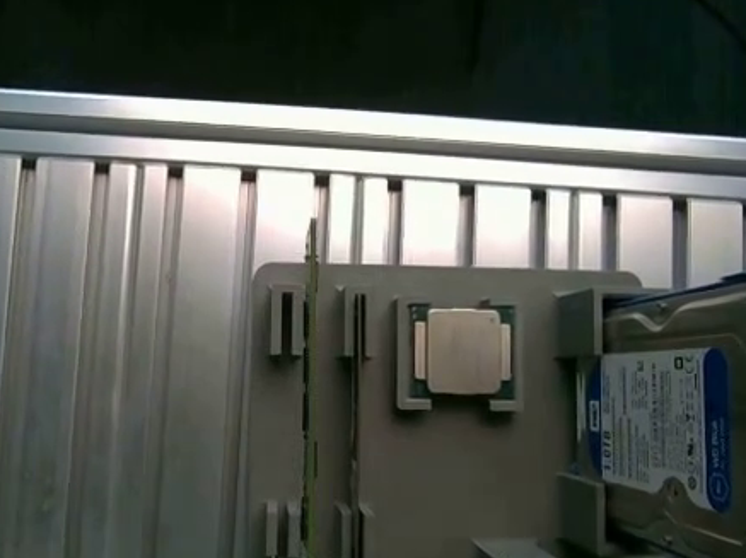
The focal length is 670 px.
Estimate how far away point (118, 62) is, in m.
1.24
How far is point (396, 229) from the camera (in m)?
0.37
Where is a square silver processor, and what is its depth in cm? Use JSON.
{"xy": [466, 366], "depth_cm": 33.7}
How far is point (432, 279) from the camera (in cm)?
35.5
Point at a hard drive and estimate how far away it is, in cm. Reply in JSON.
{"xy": [705, 388], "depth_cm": 24.5}
